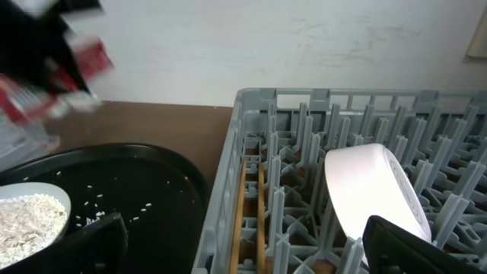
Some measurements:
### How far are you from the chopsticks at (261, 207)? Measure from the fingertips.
23.5 cm, roughly.

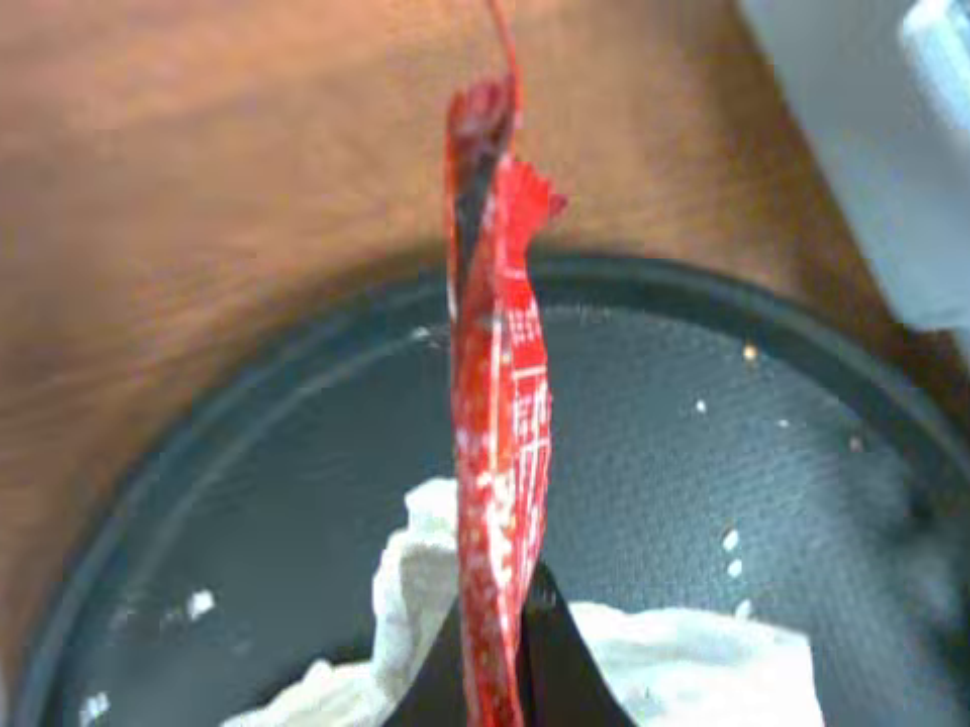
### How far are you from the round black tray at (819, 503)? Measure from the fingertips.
18.0 cm, roughly.

